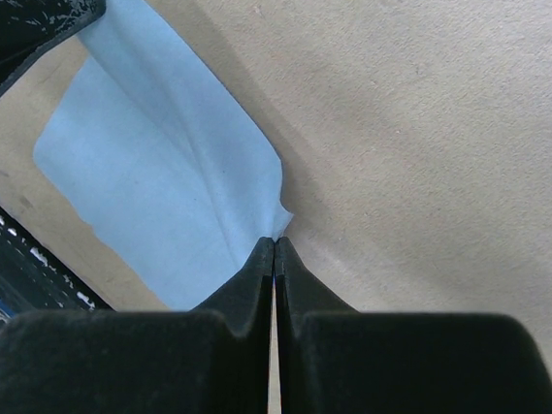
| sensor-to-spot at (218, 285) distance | 192 millimetres. |
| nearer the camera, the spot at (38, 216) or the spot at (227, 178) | The spot at (227, 178). |
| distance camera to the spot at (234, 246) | 166 millimetres. |
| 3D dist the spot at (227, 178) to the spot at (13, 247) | 165 millimetres. |
